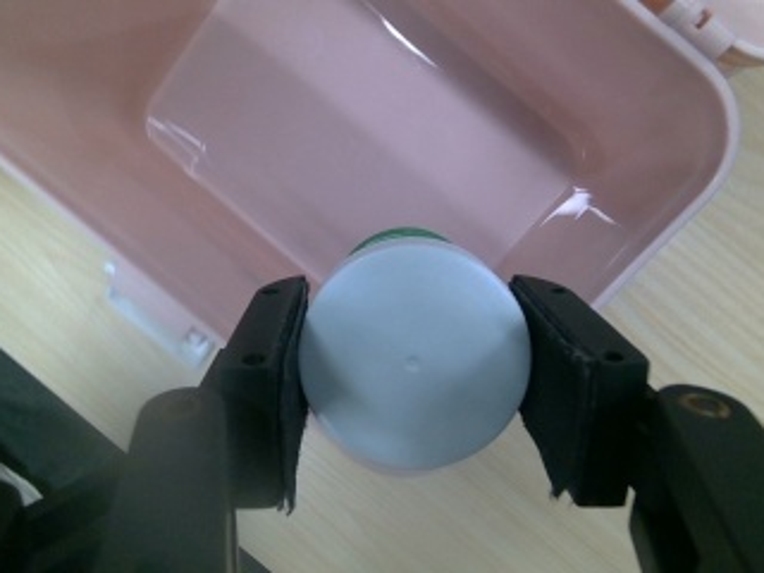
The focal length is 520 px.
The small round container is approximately 3.8cm in width.
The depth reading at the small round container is 8.7cm.
